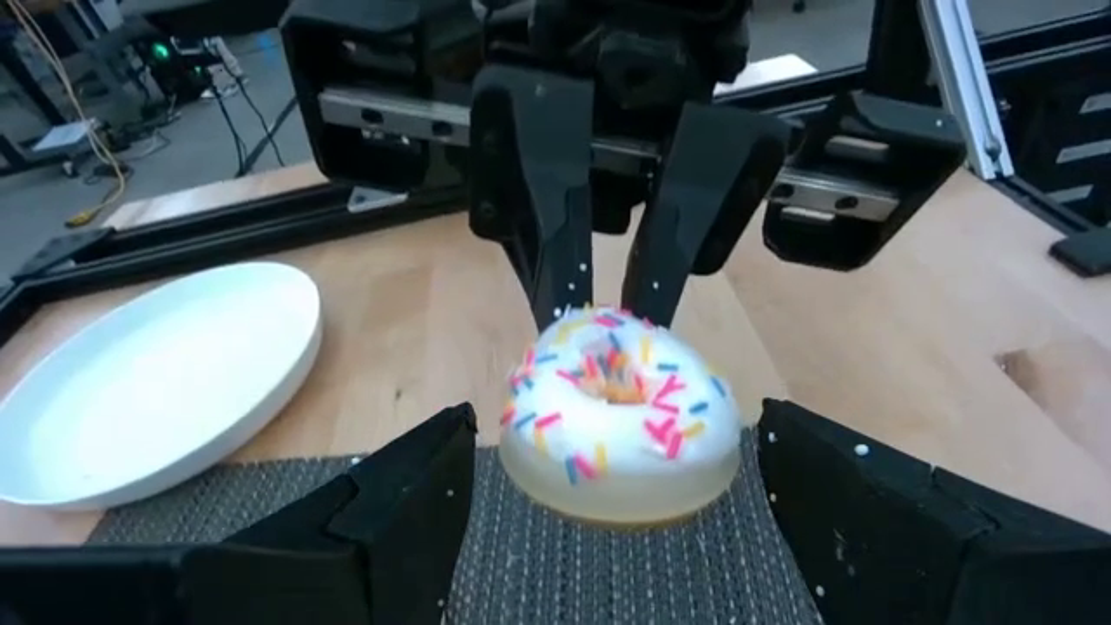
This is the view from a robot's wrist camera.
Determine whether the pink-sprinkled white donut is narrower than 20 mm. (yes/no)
no
